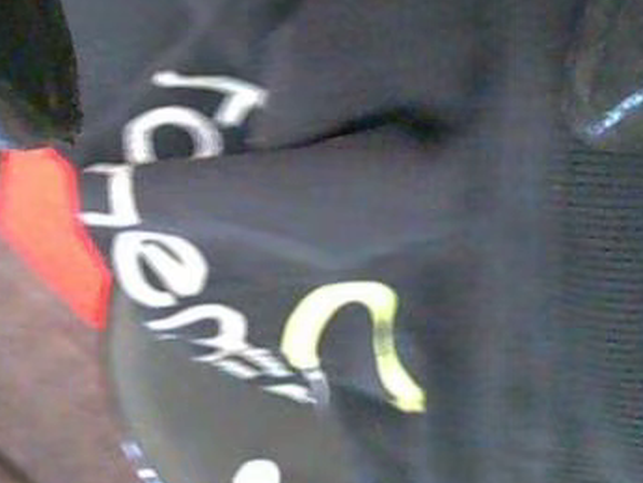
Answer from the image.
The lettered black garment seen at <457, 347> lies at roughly 0.14 m from the camera.
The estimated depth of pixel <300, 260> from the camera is 0.15 m.
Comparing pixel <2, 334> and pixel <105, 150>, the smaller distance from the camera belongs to pixel <105, 150>.
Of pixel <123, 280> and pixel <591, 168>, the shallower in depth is pixel <591, 168>.
